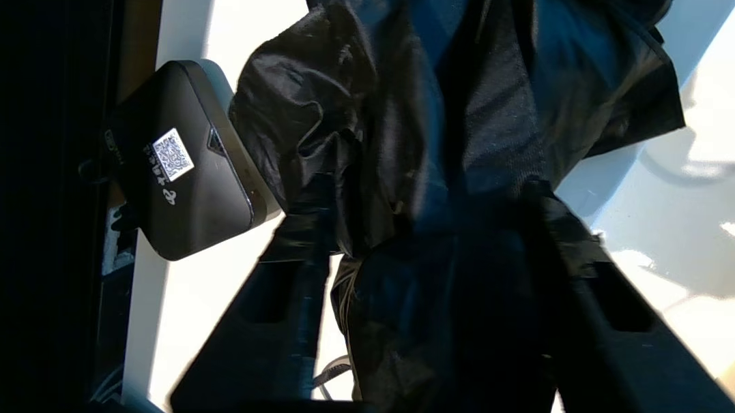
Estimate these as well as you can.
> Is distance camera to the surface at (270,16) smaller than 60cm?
yes
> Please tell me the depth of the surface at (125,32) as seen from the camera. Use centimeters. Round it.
28cm
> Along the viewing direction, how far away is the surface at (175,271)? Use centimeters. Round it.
35cm
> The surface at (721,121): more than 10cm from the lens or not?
yes
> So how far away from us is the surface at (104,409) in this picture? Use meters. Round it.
0.41m
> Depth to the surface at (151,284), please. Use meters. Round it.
0.37m
